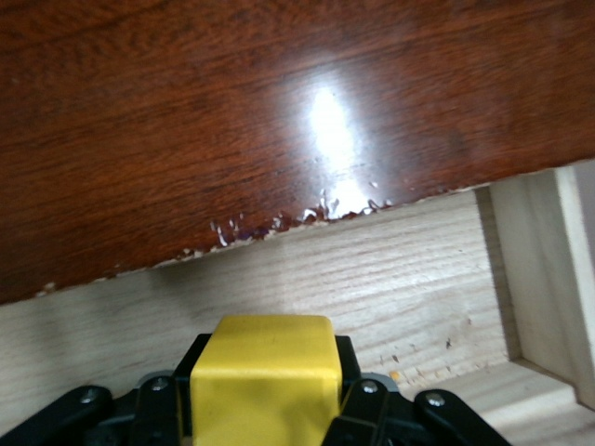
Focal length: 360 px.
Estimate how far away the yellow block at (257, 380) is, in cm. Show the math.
Physical size ≈ 4.9 cm
Edges: (191, 380), (341, 380)
Size in the image = 341 - 191 = 150 px
Depth = focal length × physical size / size in the image = 360 × 4.9 / 150 = 11.8 cm
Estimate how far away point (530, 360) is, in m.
0.215
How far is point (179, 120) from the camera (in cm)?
11.7
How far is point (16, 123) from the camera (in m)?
0.112
